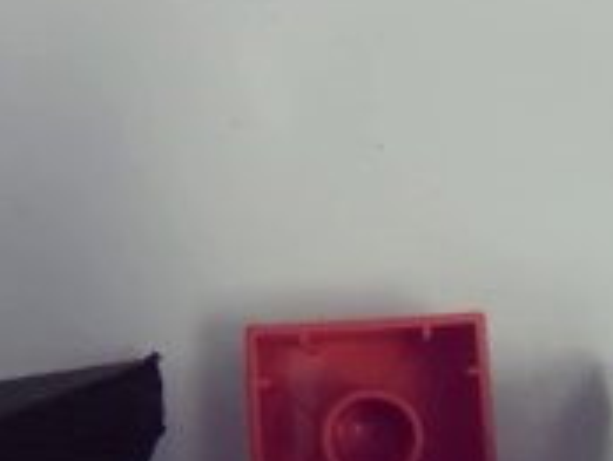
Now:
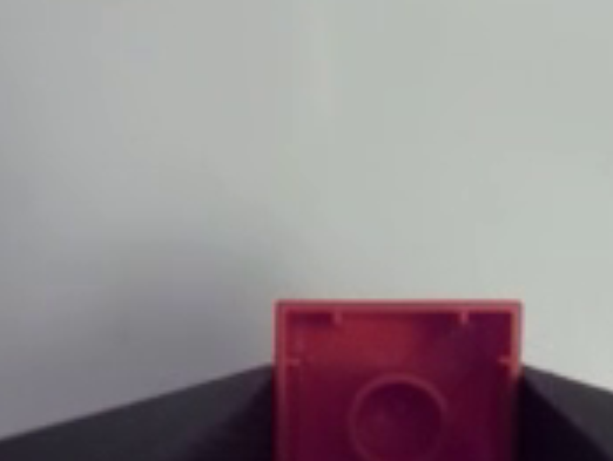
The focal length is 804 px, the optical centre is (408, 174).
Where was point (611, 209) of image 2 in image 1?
[597, 244]
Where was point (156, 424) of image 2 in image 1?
on the gripper
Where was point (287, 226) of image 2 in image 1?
[111, 283]
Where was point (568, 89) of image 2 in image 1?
[530, 65]
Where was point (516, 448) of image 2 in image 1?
on the gripper
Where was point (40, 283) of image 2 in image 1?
out of view
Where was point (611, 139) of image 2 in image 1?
[596, 136]
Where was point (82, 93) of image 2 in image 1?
out of view
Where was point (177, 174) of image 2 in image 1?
out of view
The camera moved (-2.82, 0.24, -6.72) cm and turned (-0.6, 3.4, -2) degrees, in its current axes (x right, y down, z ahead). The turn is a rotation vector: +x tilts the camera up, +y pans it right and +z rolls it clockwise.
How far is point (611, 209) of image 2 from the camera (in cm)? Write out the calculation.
Same point in image 1: (597, 244)
Lens distortion: small
Without the rotation = (597, 244) rotated by (0.6, -3.4, 2) degrees = (545, 240)
Parallax in x = 545 - 611 = -66 px
Pixels from centre = 545 - 408 = 137 px
Depth = (focal length * move right - pixels from centre * move ahead) / parallax = (804 * (-2.82) - 137 * (-6.72)) / (-66) = (-2267.28 - (-920.64)) / (-66) = -1346.64 / (-66) = 20.4 cm
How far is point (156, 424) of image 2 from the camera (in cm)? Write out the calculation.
Same point in image 1: it moves with the camera, so can't triangulate
Depth by eye ≈ 7.0 cm
